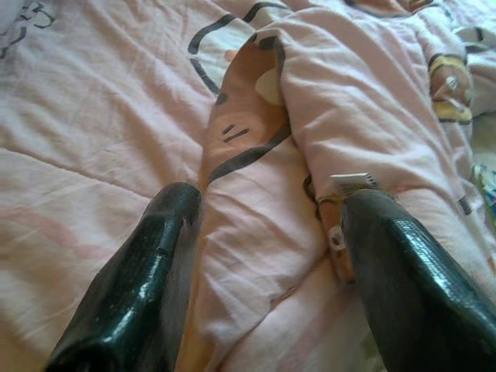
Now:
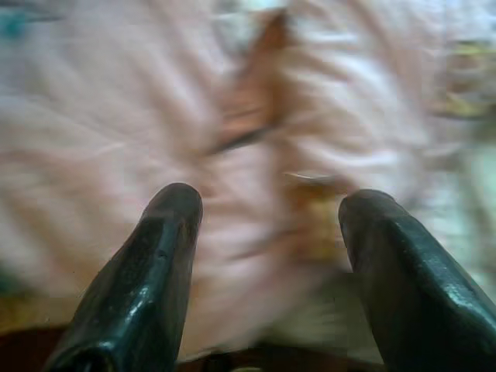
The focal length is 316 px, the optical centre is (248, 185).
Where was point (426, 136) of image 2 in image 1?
[439, 140]
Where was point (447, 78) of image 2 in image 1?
[434, 91]
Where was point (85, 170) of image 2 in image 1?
[20, 213]
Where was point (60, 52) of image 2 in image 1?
out of view
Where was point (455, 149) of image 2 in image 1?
[462, 157]
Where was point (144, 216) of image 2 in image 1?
on the gripper
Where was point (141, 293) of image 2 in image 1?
on the gripper
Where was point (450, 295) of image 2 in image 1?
on the gripper
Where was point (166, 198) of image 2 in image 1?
on the gripper
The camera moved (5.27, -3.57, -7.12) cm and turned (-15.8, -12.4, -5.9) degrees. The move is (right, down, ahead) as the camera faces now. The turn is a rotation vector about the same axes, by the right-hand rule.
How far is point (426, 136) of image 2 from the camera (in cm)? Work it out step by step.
Same point in image 1: (439, 140)
Lens distortion: small
With the camera's turn undone = (439, 140) rotated by (15.8, 12.4, 5.9) degrees = (582, 57)
Parallax in x = 582 - 426 = 156 px
Pixels from centre = 582 - 248 = 334 px
Depth = (focal length × move right - pixels from centre × move ahead) / parallax = (316 × 5.27 - 334 × (-7.12)) / 156 = (1665.32 - (-2378.08)) / 156 = 4043.4 / 156 = 25.9 cm
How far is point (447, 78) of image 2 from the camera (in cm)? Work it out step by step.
Same point in image 1: (434, 91)
Lens distortion: small
With the camera's turn undone = (434, 91) rotated by (15.8, 12.4, 5.9) degrees = (598, -14)
Parallax in x = 598 - 447 = 151 px
Pixels from centre = 598 - 248 = 350 px
Depth = (focal length × move right - pixels from centre × move ahead) / parallax = (316 × 5.27 - 350 × (-7.12)) / 151 = (1665.32 - (-2492)) / 151 = 4157.32 / 151 = 27.5 cm
